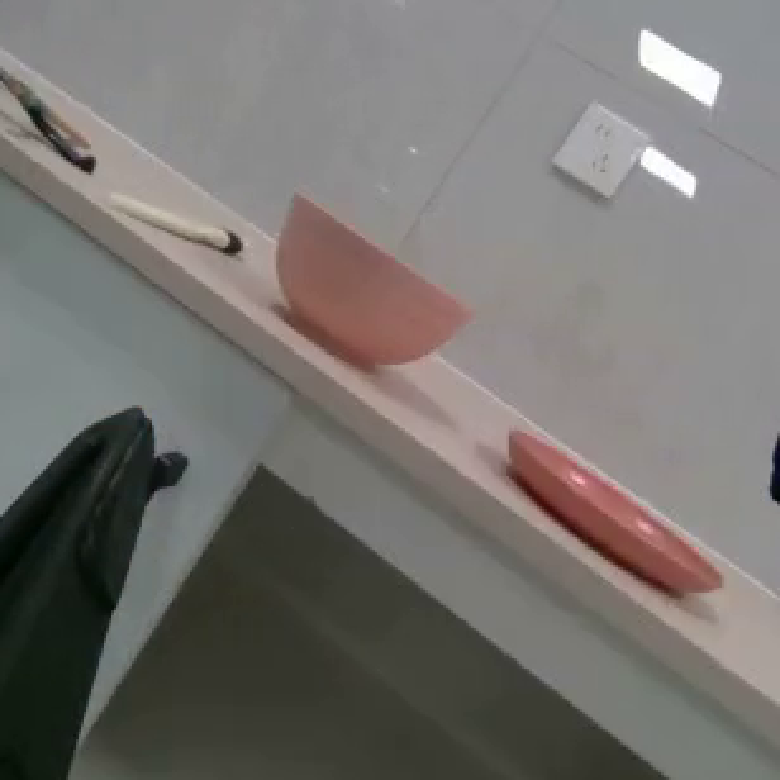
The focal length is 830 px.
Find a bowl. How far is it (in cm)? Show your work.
Pixel: (373, 312)
Opposite edges: (276, 245), (431, 351)
Apparent size = sqrt((431 - 276)**2 + (351 - 245)**2) = 188 px
Physical size ~ 12.3 cm
Distance from the camera = focal length * physical size / apparent size = 830 * 12.3 / 188 = 54.3 cm
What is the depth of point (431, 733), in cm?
99.4
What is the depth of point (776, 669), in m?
0.51
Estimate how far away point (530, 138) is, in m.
1.01
